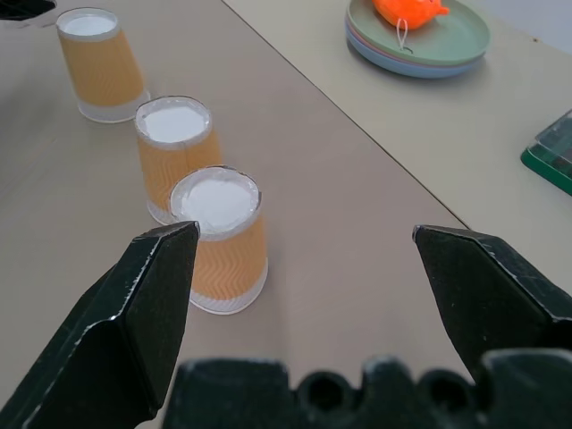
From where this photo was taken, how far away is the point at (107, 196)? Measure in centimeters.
approximately 30.2 centimeters

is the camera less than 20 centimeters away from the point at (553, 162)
no

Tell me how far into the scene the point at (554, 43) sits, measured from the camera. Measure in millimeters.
approximately 512 millimeters

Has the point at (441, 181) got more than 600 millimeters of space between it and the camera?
no

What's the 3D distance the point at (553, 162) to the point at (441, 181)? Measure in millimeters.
approximately 120 millimeters

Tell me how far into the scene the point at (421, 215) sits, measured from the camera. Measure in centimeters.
approximately 32.5 centimeters

